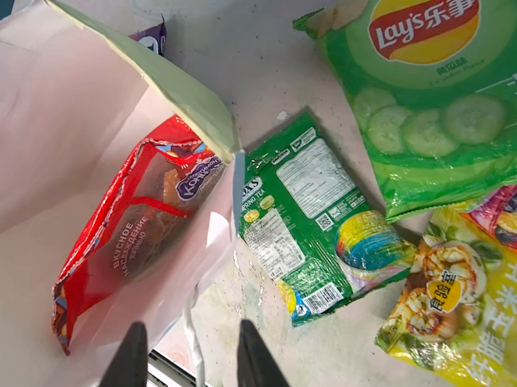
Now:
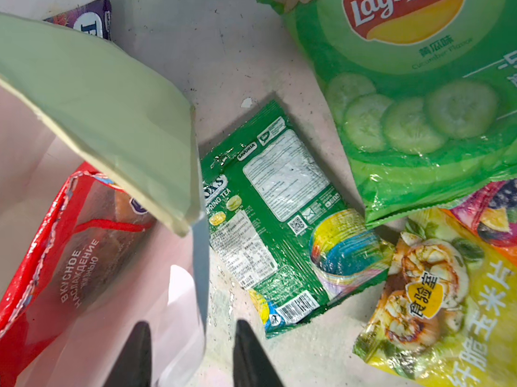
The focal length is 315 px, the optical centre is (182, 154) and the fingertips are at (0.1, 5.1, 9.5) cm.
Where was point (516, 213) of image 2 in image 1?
out of view
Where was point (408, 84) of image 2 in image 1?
[425, 97]
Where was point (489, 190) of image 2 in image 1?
[505, 196]
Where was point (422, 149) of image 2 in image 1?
[437, 153]
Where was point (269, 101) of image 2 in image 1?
[302, 114]
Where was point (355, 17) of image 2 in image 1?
[379, 41]
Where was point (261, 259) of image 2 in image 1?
[290, 252]
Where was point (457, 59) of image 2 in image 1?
[471, 77]
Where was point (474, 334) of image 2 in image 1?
[491, 329]
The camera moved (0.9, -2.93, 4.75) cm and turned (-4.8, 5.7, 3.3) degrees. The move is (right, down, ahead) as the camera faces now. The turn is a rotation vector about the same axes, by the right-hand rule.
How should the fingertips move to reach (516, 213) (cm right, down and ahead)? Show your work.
In image 1: out of view, so can't triangulate
Estimated depth ≈ 21.9 cm
Right of the camera ≈ 23.3 cm
Down from the camera ≈ 3.8 cm
Offset = (right, down, depth) − fingertips = (23.3, 3.8, 21.9) − (0.1, 5.1, 9.5) = (23.2, -1.3, 12.4) cm
Is that point where the fingertips would close? no
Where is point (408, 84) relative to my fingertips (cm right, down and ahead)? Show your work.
In image 1: (425, 97)
Lens distortion: small
With the camera's turn undone = (425, 97) rotated by (4.8, -5.7, -3.3) degrees = (378, 62)
Shift in x = 378 − 408 = -30 px
Pixels from centre = 378 − 182 = 196 px
Depth = (focal length × move right − pixels from centre × move ahead) ÷ shift = (315 × 0.9 − 196 × 4.75) ÷ (-30) = (283.5 − 931) ÷ (-30) = -647.5 ÷ (-30) = 21.6 cm
Right of the camera ≈ 15.5 cm
Down from the camera ≈ -4.5 cm
Offset = (right, down, depth) − fingertips = (15.5, -4.5, 21.6) − (0.1, 5.1, 9.5) = (15.4, -9.6, 12.1) cm
Is that point where the fingertips would close? no
